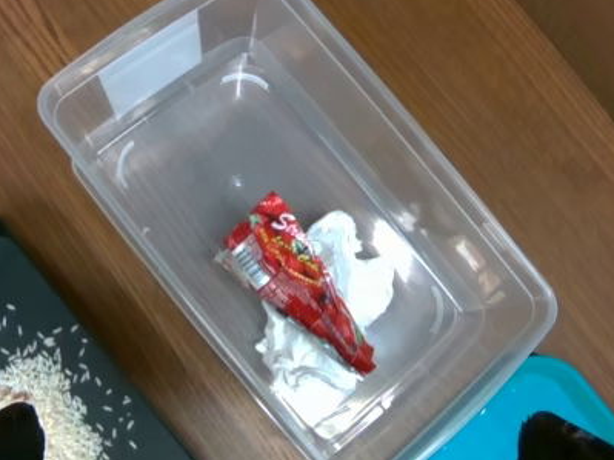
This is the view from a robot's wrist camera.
What forward distance along the gripper's axis separates the fingertips from the red wrapper at (x=270, y=256), in centimetres? A rough figure will do. Write numbers in words.
Answer: twenty-three centimetres
